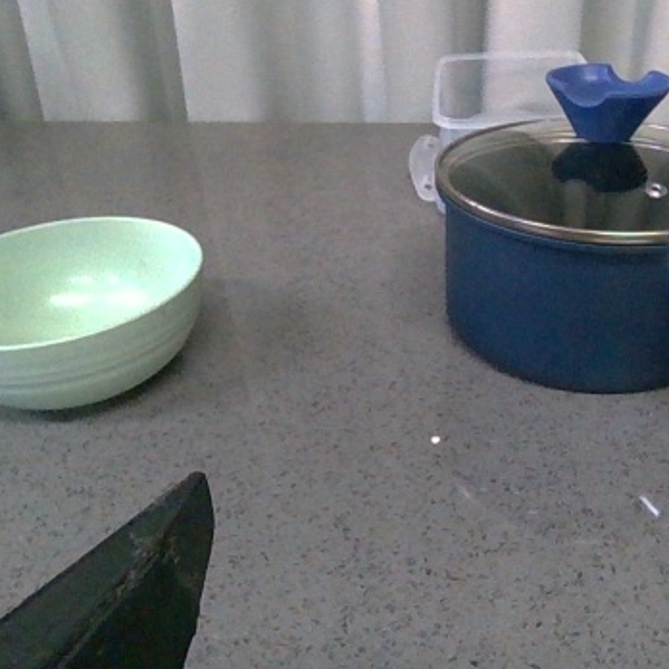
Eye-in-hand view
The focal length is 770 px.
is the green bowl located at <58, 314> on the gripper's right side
No
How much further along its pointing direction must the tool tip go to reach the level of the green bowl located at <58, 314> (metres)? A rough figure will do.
0.29
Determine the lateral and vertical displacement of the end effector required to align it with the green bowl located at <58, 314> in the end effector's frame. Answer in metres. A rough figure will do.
left 0.22, down 0.14
